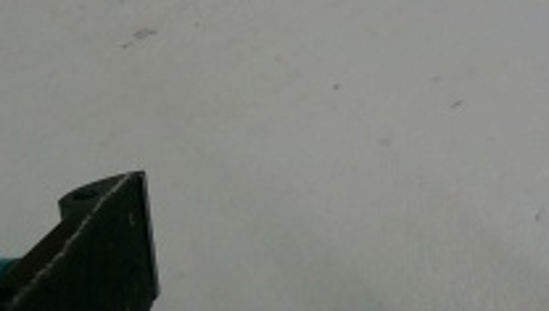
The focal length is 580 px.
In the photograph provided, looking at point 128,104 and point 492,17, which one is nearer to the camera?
point 128,104

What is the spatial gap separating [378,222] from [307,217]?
21 millimetres

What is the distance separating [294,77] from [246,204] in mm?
61

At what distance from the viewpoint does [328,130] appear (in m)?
0.196

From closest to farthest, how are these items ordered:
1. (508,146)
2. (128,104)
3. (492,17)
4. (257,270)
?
(257,270)
(508,146)
(128,104)
(492,17)

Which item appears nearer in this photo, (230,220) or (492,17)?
(230,220)

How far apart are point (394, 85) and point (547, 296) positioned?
0.094 m

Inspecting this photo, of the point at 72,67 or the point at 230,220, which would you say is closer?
the point at 230,220

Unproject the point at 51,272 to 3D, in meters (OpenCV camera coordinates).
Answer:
(-0.027, 0.014, 0.072)

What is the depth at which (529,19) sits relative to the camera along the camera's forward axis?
23.4cm

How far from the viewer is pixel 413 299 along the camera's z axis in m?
0.152

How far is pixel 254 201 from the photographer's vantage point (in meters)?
0.178

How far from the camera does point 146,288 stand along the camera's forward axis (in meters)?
0.101

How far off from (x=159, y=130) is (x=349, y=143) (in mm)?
65

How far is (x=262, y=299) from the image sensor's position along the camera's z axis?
0.155 meters

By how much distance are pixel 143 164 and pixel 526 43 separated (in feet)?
0.506

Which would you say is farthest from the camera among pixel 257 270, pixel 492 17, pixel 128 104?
pixel 492 17

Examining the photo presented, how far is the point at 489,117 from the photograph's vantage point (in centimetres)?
19.7

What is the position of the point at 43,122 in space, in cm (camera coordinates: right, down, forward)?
(-7.9, -1.1, 20.7)

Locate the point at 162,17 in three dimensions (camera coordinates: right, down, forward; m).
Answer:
(-0.046, -0.057, 0.246)

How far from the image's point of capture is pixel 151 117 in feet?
0.675

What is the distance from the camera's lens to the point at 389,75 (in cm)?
21.4

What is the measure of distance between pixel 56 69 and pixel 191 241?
99 mm
